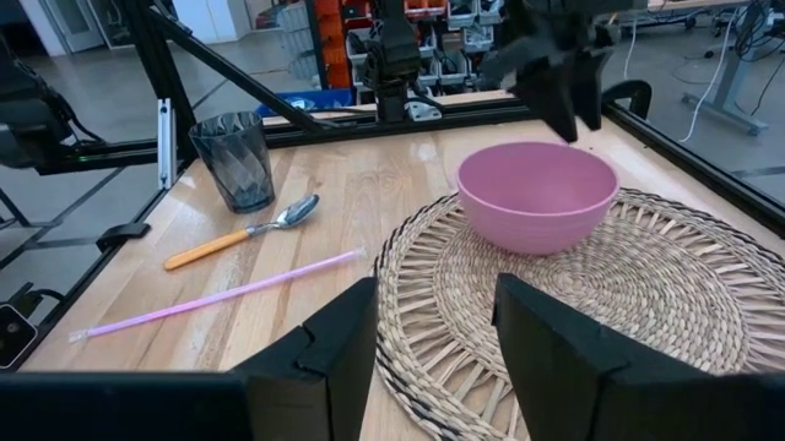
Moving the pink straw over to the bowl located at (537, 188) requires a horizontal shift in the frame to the right.
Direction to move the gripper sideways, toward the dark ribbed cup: left.
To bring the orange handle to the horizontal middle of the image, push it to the right.
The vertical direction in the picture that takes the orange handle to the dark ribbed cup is up.
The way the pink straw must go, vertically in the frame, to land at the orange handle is up.
